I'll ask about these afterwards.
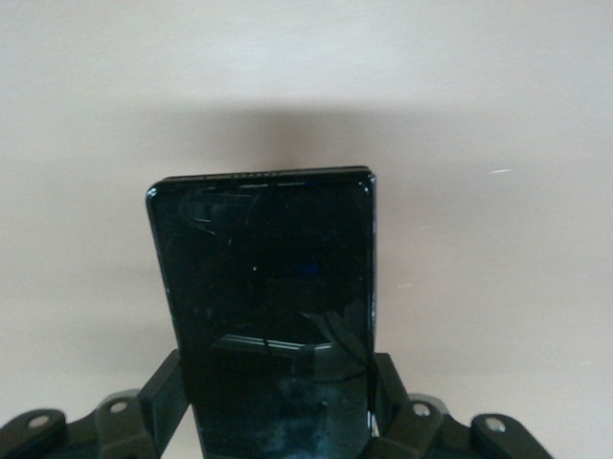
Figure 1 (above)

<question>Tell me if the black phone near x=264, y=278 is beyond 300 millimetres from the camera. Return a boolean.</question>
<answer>false</answer>
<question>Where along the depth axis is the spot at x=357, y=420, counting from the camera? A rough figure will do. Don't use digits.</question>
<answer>one hundred thirty-eight millimetres</answer>
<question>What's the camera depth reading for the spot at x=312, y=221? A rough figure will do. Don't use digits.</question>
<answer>one hundred thirteen millimetres</answer>
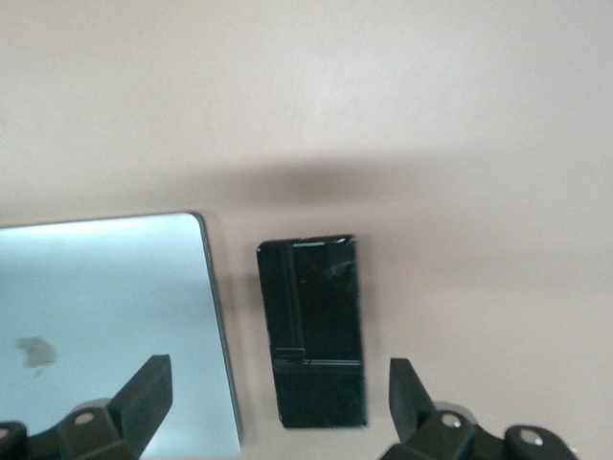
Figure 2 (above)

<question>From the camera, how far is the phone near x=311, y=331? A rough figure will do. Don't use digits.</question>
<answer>two hundred seventy-seven millimetres</answer>
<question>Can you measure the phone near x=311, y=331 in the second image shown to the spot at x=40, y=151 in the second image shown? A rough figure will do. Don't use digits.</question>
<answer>two hundred thirty-nine millimetres</answer>
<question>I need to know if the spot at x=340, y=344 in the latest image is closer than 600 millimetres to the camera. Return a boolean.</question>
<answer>true</answer>
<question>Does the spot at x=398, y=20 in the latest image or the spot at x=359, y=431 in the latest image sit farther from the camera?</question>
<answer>the spot at x=359, y=431 in the latest image</answer>
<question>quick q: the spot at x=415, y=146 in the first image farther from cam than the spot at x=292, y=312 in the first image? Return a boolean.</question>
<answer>true</answer>
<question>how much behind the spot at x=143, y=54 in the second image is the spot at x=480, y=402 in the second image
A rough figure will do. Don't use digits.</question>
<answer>forty-five millimetres</answer>
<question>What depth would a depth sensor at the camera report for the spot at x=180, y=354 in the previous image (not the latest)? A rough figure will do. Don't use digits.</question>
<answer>one hundred thirty-four millimetres</answer>
